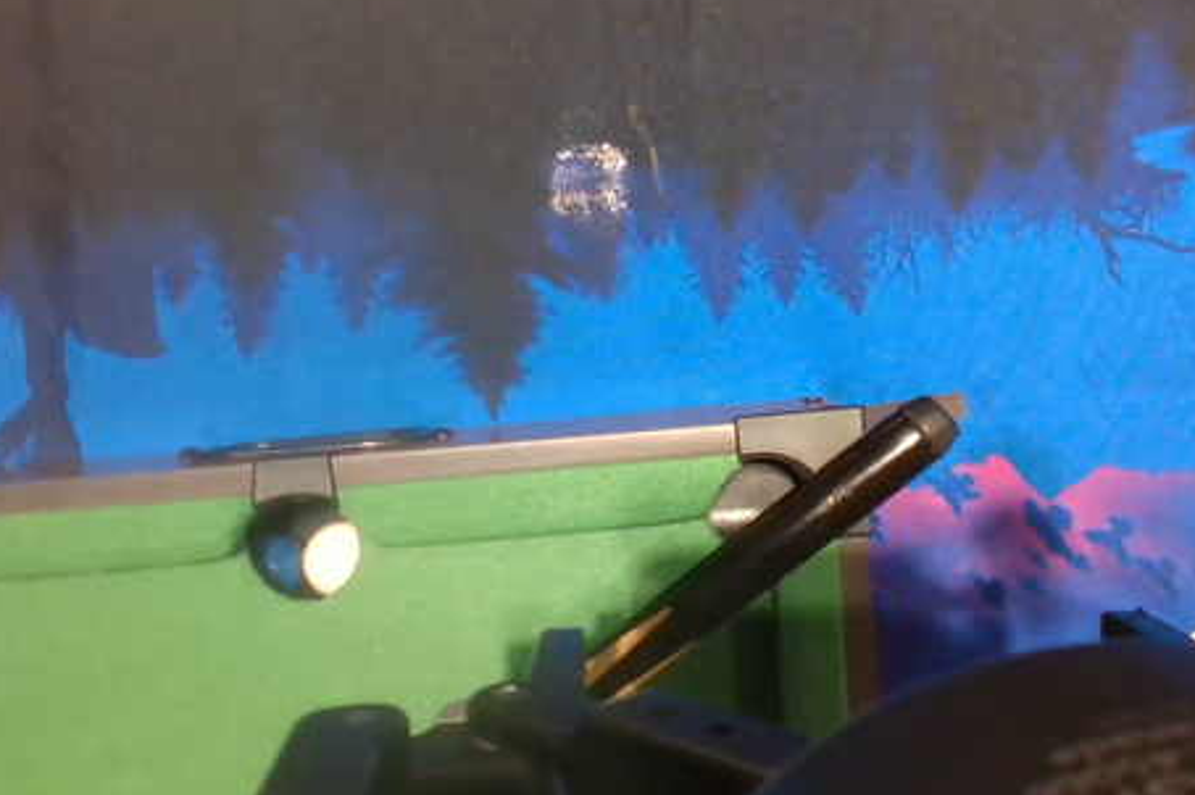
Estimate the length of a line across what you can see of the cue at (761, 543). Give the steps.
True size ≈ 1.9 cm
Endpoints: (746, 524), (786, 576)
Size in the image = √((786 − 746)² + (576 − 524)²) = 66 px
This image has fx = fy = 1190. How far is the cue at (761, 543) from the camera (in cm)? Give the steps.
Distance from the camera = focal length × true size ÷ size in the image = 1190 × 1.9 ÷ 66 = 34.3 cm
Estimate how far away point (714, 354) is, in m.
0.42
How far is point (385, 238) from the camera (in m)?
0.42
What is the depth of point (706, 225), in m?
0.42
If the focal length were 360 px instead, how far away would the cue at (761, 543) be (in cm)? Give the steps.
Distance from the camera = focal length × true size ÷ size in the image = 360 × 1.9 ÷ 66 = 10.4 cm
